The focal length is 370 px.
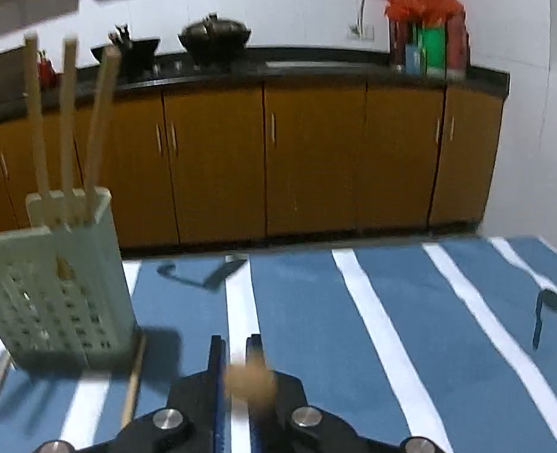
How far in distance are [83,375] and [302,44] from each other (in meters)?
1.93

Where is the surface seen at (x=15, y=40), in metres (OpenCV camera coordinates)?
(-1.415, -1.093, 1.474)

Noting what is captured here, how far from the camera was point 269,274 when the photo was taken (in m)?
0.42

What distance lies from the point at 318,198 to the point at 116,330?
1.39 m

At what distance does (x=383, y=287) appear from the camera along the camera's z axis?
1.328ft

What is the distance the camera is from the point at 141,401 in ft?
0.83

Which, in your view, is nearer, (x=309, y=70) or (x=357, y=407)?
(x=357, y=407)

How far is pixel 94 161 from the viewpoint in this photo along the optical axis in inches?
7.75

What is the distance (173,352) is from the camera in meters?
0.31

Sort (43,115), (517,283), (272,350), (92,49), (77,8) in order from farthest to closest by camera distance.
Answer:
(77,8), (92,49), (43,115), (517,283), (272,350)

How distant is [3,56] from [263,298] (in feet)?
6.92

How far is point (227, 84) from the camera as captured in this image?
132.1cm

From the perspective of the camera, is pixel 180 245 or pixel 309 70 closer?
pixel 309 70

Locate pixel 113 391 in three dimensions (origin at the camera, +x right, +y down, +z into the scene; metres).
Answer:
(-0.135, 0.136, 0.261)

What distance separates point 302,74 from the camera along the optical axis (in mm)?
1349

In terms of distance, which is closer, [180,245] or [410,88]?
[410,88]

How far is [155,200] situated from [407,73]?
126.0 cm

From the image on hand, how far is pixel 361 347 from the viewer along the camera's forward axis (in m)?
0.32

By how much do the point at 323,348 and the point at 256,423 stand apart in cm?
26.1

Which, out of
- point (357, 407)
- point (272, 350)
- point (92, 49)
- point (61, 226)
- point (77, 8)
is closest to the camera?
point (61, 226)

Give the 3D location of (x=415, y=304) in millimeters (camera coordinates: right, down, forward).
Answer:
(151, 82, 377)

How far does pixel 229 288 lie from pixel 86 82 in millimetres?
1681

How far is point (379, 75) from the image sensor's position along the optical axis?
1393 millimetres
